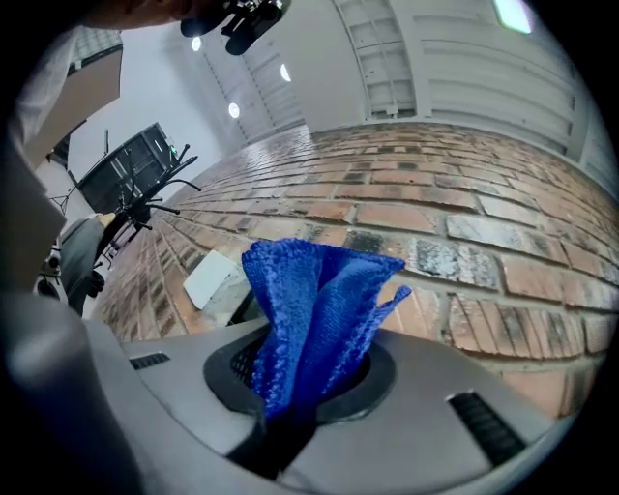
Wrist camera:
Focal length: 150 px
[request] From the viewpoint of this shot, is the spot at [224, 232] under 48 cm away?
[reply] Yes
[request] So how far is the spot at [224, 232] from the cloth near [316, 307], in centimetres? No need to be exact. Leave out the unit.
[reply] 31
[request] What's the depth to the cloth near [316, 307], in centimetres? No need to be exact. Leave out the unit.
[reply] 8
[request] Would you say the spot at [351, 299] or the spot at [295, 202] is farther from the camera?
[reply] spot at [295, 202]
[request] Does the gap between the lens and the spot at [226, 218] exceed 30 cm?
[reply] Yes
